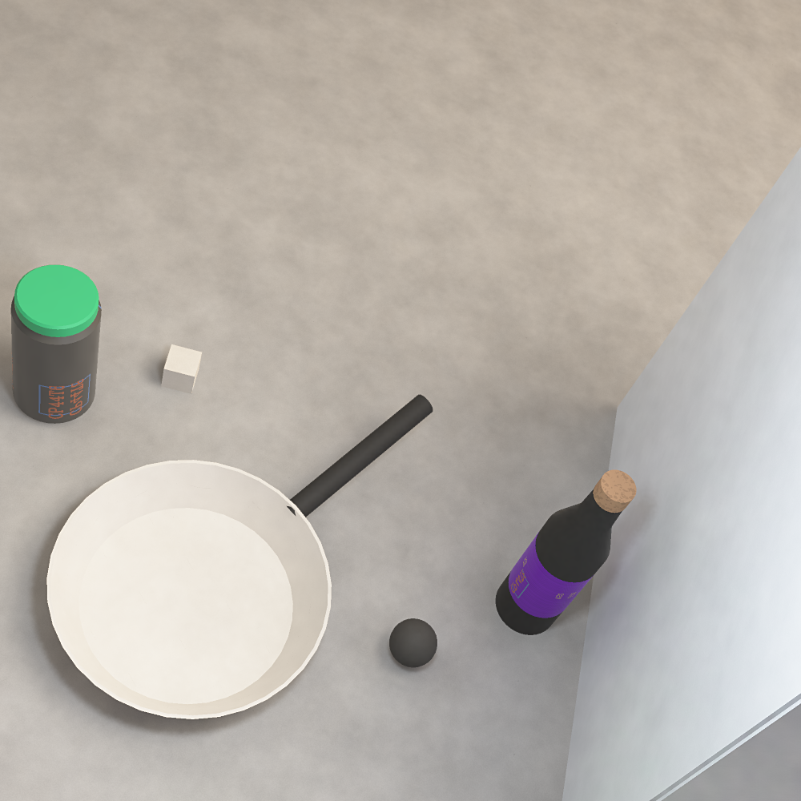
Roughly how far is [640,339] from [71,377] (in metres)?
0.636

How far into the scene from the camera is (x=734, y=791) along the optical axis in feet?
2.721

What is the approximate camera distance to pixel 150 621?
107.4cm

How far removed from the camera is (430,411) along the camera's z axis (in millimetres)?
1189

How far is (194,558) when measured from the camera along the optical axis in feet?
3.661

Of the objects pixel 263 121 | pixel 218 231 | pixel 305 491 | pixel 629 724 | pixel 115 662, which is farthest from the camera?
pixel 263 121

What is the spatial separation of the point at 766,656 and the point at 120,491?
1.915 ft

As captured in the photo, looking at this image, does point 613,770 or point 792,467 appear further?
point 613,770

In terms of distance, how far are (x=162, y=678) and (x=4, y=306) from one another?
0.412 meters

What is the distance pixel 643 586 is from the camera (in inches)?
41.32

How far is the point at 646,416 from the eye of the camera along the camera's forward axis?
3.978 ft

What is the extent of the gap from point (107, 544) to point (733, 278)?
1.958 ft

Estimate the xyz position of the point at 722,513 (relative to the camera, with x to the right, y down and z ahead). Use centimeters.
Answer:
(23.9, 8.4, 92.1)

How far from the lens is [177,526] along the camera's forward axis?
1129mm

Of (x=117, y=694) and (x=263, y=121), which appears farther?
(x=263, y=121)

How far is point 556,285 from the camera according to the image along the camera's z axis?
4.635 ft

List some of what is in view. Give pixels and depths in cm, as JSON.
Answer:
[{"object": "ball", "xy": [412, 642], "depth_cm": 108.2}, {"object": "block", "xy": [181, 368], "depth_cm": 119.2}]

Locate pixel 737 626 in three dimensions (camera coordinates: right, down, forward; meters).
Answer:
(0.224, 0.150, 0.827)
